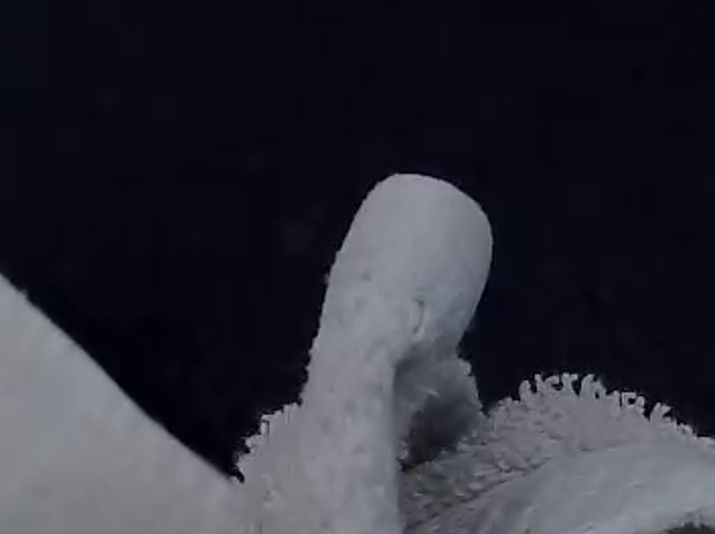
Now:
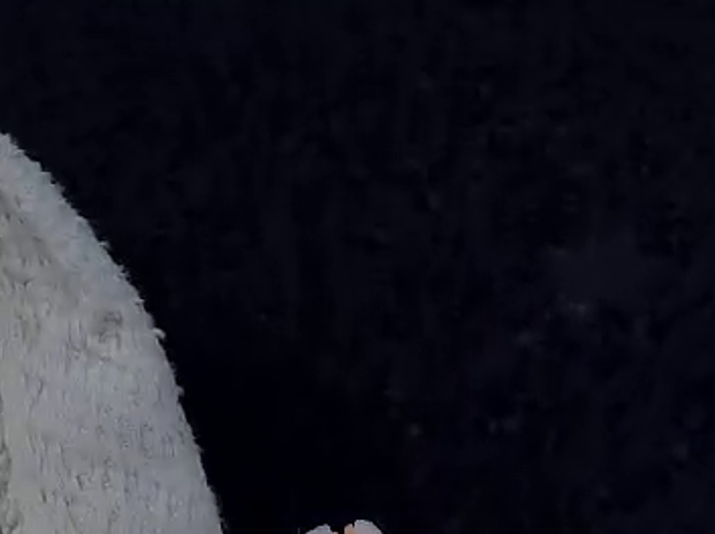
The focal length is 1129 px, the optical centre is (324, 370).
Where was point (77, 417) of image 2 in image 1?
[57, 345]
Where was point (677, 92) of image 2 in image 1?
[335, 135]
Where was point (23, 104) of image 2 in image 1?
[0, 229]
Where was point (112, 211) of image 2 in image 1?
[58, 268]
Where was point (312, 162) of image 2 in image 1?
[154, 220]
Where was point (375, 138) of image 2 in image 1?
[183, 201]
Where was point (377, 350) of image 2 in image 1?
[200, 296]
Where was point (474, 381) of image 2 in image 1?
[250, 296]
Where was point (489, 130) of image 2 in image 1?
[239, 182]
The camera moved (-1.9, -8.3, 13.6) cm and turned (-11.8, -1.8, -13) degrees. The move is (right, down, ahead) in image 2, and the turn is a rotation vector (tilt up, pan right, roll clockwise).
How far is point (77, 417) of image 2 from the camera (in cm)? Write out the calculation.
In image 1: (57, 345)
Lens distortion: too large to triangulate
Depth ≈ 13.8 cm
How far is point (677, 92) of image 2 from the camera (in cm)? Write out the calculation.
In image 1: (335, 135)
Lens distortion: too large to triangulate
Depth ≈ 15.9 cm
